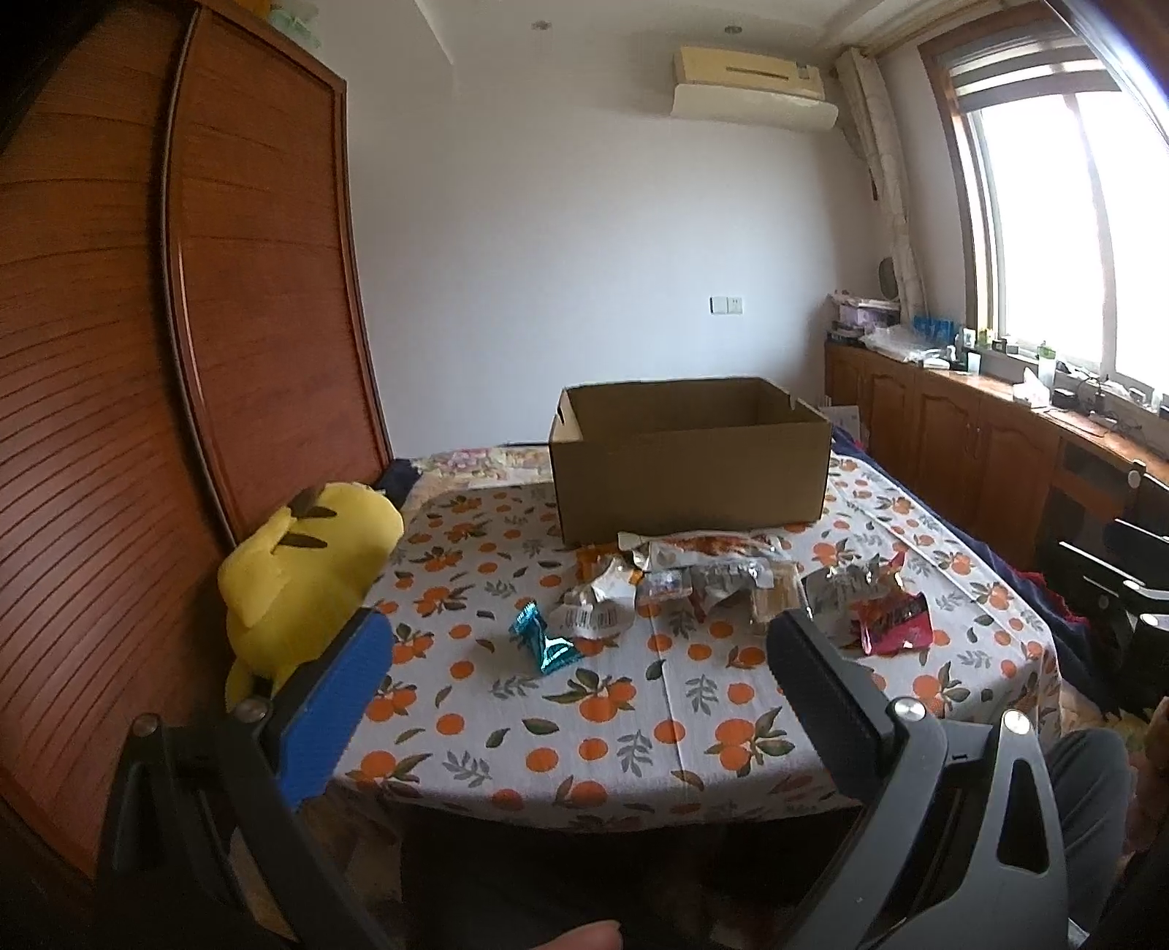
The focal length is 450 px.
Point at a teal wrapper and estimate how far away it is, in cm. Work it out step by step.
Position in the image: (545, 640)
Endpoints: (516, 616), (565, 667)
Size in pixels = sqrt((565 - 516)^2 + (667 - 616)^2) = 71 px
True size: about 5.7 cm
Distance from the camera = focal length * true size / size in pixels = 450 * 5.7 / 71 = 36.1 cm
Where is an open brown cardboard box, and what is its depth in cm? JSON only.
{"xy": [687, 468], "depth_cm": 44.7}
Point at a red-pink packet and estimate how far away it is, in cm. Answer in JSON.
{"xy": [896, 622], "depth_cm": 29.9}
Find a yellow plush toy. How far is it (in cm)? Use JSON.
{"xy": [307, 571], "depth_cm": 58.0}
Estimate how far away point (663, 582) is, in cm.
37.9
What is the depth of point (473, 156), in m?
1.732
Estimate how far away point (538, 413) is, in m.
2.301
